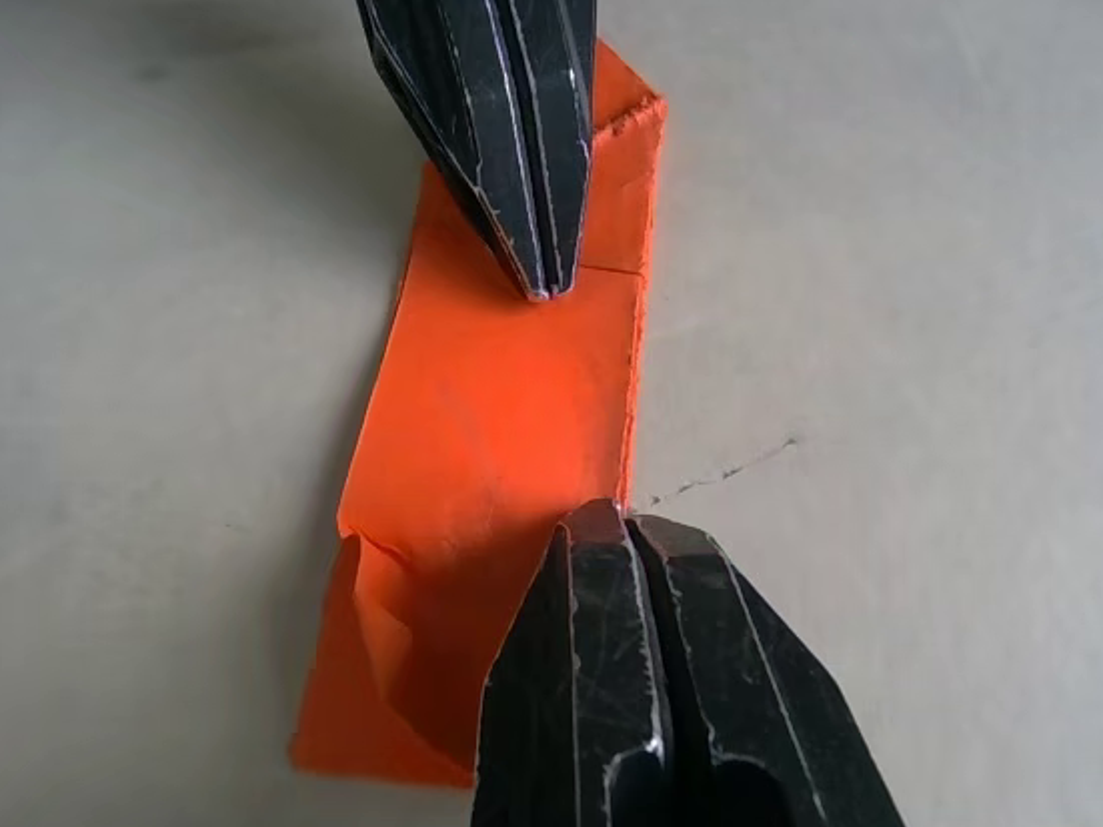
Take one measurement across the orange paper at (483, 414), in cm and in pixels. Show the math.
Physical size ≈ 3.9 cm
Edges: (374, 386), (632, 453)
Size in pixels = √((632 - 374)² + (453 - 386)²) = 267 px
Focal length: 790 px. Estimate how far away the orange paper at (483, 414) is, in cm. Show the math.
Distance = focal length × physical size / size in pixels = 790 × 3.9 / 267 = 11.5 cm
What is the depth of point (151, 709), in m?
0.095
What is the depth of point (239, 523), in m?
0.105
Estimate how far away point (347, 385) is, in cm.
11.5
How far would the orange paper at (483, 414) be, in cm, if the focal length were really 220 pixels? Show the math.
Distance = focal length × physical size / size in pixels = 220 × 3.9 / 267 = 3.2 cm
